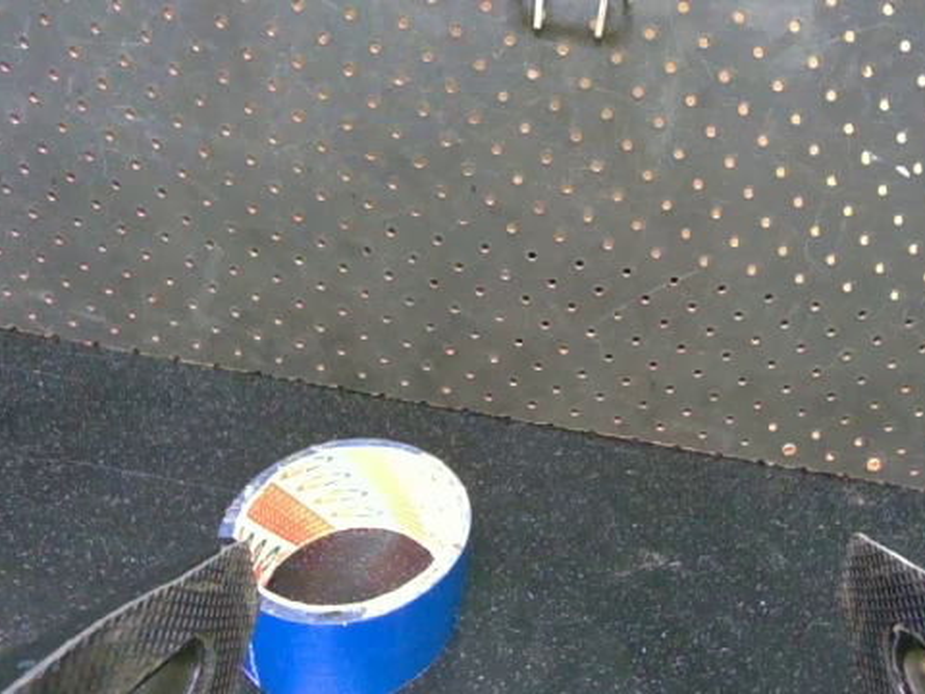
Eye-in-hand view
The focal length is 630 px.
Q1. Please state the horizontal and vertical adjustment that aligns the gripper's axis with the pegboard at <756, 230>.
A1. The gripper should go 9.9 cm right and 2.2 cm down.

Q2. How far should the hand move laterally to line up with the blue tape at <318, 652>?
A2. That's 7.5 cm left.

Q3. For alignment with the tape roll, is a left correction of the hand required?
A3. Yes.

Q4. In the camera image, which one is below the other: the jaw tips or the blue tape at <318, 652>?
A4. In the camera image, the blue tape at <318, 652> is below the jaw tips.

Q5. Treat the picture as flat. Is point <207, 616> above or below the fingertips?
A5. Point <207, 616> appears below the fingertips in the picture.

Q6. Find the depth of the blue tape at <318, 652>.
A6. Maybe 20.1 cm.

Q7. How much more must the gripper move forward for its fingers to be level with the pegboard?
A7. 23.7 cm along the approach axis.

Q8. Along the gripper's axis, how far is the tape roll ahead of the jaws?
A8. Approximately 14.0 cm.

